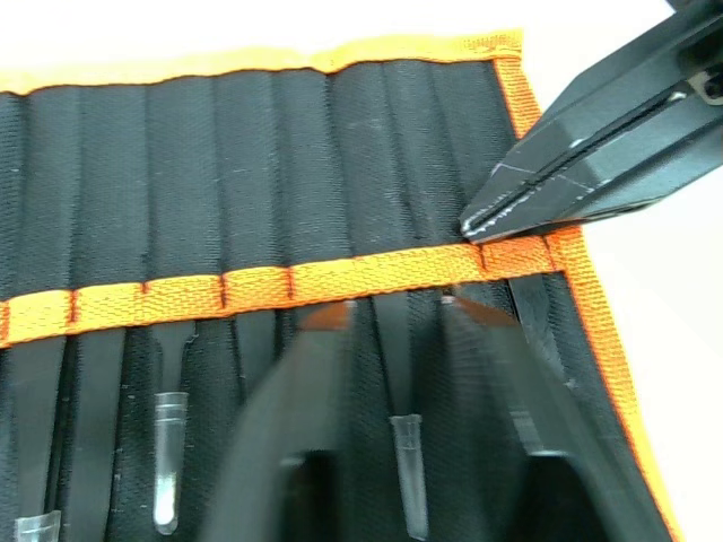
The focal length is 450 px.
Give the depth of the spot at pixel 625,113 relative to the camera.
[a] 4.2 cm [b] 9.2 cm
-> [b] 9.2 cm
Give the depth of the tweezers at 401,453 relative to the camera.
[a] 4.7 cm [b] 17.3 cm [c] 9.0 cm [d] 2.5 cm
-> [c] 9.0 cm
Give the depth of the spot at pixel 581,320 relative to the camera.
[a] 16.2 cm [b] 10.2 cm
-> [b] 10.2 cm
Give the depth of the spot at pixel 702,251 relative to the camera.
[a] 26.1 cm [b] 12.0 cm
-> [b] 12.0 cm
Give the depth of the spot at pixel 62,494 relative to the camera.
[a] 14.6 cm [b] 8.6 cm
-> [b] 8.6 cm
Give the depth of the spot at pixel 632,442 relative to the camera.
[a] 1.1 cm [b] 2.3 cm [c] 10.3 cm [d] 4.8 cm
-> [c] 10.3 cm
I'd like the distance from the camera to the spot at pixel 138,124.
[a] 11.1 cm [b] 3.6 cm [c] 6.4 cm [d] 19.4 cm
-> [a] 11.1 cm
